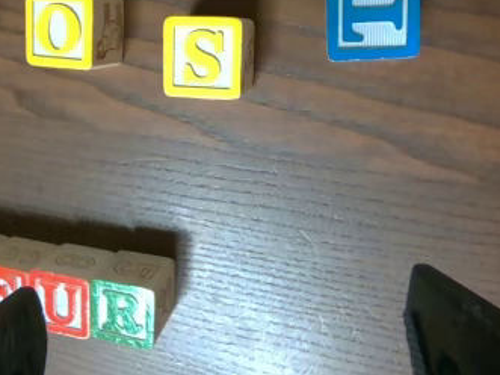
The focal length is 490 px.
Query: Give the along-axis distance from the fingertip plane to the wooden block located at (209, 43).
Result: Roughly 0.107 metres.
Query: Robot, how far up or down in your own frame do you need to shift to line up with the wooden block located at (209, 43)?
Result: Just 0.028 metres up.
